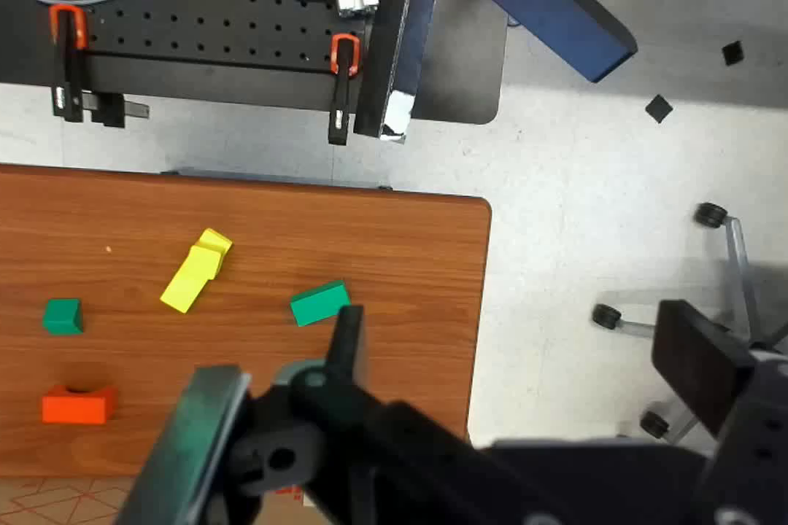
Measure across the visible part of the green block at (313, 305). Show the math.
True span ≈ 5.9 cm
Edges: (293, 313), (347, 293)
Span in pixels = sqrt((347 - 293)^2 + (313 - 293)^2) = 58 px
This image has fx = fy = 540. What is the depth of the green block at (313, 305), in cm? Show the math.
Depth = focal length * true span / span in pixels = 540 * 5.9 / 58 = 54.9 cm
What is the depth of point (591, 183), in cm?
136.0
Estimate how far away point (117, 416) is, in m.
0.595
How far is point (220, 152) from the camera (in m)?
1.226
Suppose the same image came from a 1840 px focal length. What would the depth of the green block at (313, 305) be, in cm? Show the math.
Depth = focal length * true span / span in pixels = 1840 * 5.9 / 58 = 187.2 cm
